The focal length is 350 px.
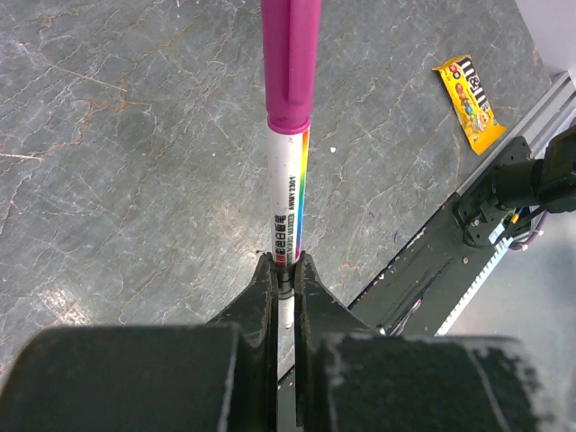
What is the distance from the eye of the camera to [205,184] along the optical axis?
1.095 ft

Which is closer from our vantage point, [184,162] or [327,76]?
[184,162]

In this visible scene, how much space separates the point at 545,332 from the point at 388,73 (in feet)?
1.54

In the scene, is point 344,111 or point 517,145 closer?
point 344,111

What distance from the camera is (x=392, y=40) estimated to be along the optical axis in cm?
45.1

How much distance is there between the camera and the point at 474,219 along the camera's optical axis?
18.77 inches

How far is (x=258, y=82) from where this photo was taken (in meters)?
0.36

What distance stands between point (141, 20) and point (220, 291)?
259 millimetres

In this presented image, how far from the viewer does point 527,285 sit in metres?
0.54

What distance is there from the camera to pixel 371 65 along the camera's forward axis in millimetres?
432

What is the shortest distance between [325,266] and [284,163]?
305 millimetres

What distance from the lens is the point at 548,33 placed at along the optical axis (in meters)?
0.60

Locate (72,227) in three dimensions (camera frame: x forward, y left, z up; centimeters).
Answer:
(28.4, 18.0, -0.8)

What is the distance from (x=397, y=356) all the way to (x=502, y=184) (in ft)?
1.75

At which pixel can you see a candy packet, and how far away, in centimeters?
(469, 99), 48.0 centimeters

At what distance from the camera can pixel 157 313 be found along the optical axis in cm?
30.8

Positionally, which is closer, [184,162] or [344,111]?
[184,162]

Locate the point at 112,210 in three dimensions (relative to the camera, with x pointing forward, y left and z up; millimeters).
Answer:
(298, 153, 6)
